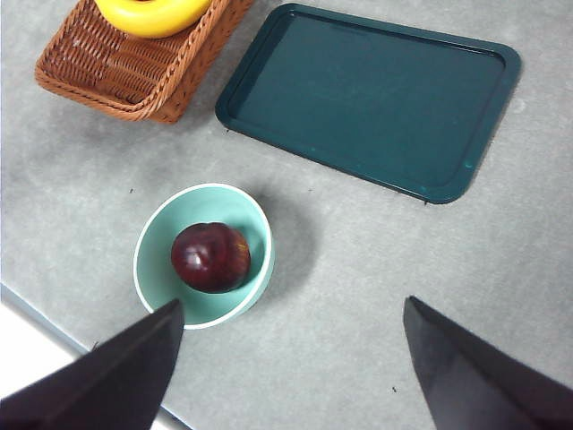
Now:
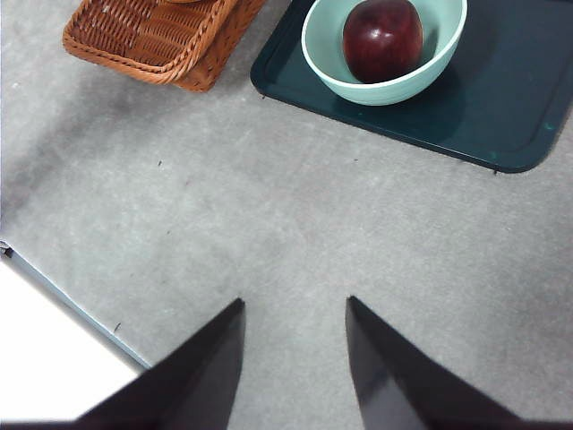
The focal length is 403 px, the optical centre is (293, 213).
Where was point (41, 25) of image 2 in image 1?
[10, 51]
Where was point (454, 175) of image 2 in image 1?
[392, 205]
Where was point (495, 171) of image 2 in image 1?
[425, 202]
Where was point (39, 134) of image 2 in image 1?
[12, 161]
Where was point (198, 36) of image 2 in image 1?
[166, 78]
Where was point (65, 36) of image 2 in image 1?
[37, 70]
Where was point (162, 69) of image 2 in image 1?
[133, 108]
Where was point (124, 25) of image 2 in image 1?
[94, 57]
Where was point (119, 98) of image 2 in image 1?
[91, 127]
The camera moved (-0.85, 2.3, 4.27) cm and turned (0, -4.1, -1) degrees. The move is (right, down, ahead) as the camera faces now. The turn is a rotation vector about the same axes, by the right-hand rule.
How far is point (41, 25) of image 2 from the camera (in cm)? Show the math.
Match in image 1: (10, 51)
Lens distortion: small
Corrected for the turn = (10, 51) rotated by (0, 4.1, 1) degrees = (54, 54)
Disparity in y = 54 - 25 = 29 px
Pixels from centre = 54 - 213 = -159 px
Depth = (focal length * move down - pixels from centre * move ahead) / disparity = (403 * 2.3 - (-159) * 4.27) / 29 = (926.9 - (-678.93)) / 29 = 1605.83 / 29 = 55.4 cm
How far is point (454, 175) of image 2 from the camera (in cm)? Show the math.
Match in image 1: (392, 205)
Lens distortion: small
Corrected for the turn = (392, 205) rotated by (0, 4.1, 1) degrees = (423, 207)
Disparity in y = 207 - 175 = 32 px
Pixels from centre = 207 - 213 = -6 px
Depth = (focal length * move down - pixels from centre * move ahead) / disparity = (403 * 2.3 - (-6) * 4.27) / 32 = (926.9 - (-25.62)) / 32 = 952.52 / 32 = 29.8 cm
